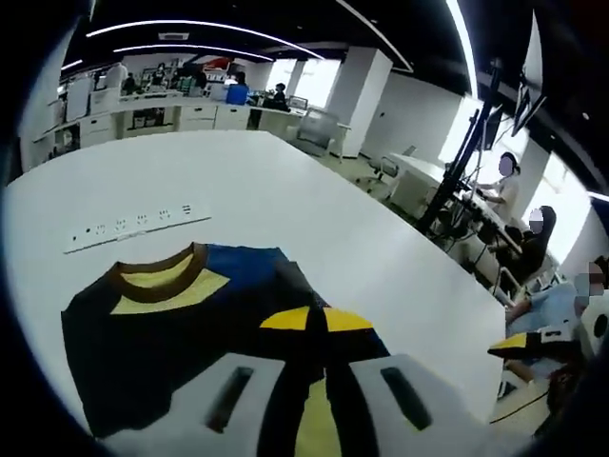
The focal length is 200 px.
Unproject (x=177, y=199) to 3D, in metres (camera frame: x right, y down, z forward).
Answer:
(-0.251, -0.046, 0.306)

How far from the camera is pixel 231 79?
3.75 metres

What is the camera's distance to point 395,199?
107.52 inches

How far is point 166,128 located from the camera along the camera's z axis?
113.77 inches

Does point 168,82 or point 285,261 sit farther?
point 168,82

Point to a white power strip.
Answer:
(133,227)

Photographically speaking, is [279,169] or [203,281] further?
[279,169]

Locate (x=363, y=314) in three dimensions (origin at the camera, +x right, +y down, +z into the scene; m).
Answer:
(0.064, 0.117, 0.237)

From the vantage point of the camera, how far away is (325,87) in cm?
429.2

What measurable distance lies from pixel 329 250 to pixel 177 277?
0.23m

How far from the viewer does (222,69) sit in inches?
153.79

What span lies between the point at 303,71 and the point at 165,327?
20.745ft

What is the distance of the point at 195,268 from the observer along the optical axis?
0.21 meters

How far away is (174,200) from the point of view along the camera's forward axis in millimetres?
302

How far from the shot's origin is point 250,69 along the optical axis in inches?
198.89

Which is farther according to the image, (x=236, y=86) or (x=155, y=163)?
(x=236, y=86)

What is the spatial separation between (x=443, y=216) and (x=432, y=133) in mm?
2769

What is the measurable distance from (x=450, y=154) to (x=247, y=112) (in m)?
3.89
